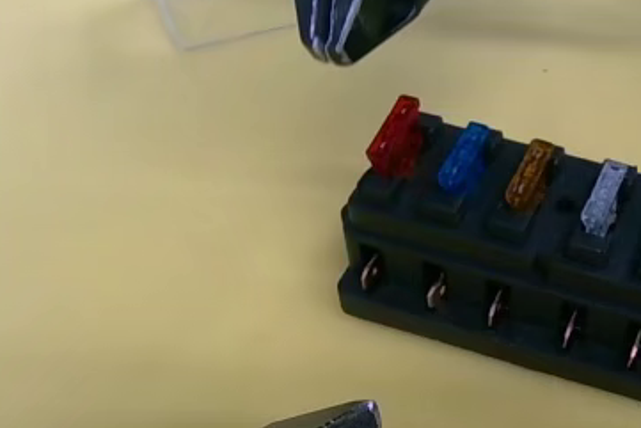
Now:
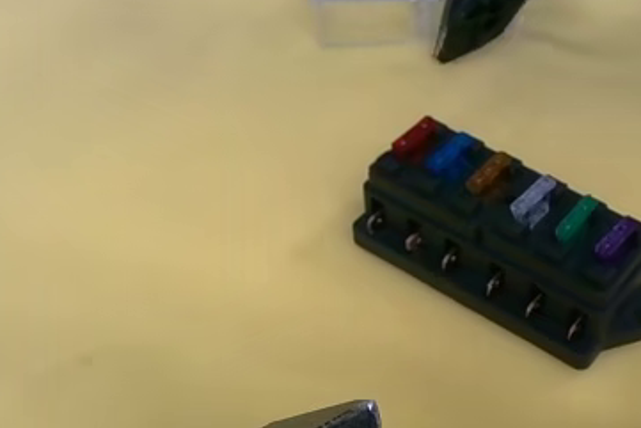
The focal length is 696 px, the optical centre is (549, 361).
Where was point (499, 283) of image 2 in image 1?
[580, 328]
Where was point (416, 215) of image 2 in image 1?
[435, 256]
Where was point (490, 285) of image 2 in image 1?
[568, 333]
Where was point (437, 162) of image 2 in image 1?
[451, 173]
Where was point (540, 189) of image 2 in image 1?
[610, 182]
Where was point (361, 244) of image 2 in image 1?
[354, 312]
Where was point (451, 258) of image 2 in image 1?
[499, 307]
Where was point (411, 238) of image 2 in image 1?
[432, 290]
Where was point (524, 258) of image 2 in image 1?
[616, 286]
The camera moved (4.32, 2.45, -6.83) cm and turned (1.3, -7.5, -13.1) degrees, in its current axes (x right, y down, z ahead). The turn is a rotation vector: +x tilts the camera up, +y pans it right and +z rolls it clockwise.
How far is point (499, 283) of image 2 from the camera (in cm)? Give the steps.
Match in image 1: (580, 328)
Lens distortion: small
With the camera's turn undone = (580, 328) rotated by (-1.3, 7.5, 13.1) degrees = (677, 362)
Parallax in x = 677 - 499 = 178 px
Pixels from centre = 677 - 549 = 128 px
Depth = (focal length × move right - pixels from centre × move ahead) / parallax = (696 × 4.32 - 128 × (-6.83)) / 178 = (3006.72 - (-874.24)) / 178 = 3880.96 / 178 = 21.8 cm
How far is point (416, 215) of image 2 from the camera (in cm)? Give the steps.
Match in image 1: (435, 256)
Lens distortion: small
With the camera's turn undone = (435, 256) rotated by (-1.3, 7.5, 13.1) degrees = (551, 261)
Parallax in x = 551 - 416 = 135 px
Pixels from centre = 551 - 549 = 2 px
Depth = (focal length × move right - pixels from centre × move ahead) / parallax = (696 × 4.32 - 2 × (-6.83)) / 135 = (3006.72 - (-13.66)) / 135 = 3020.38 / 135 = 22.4 cm
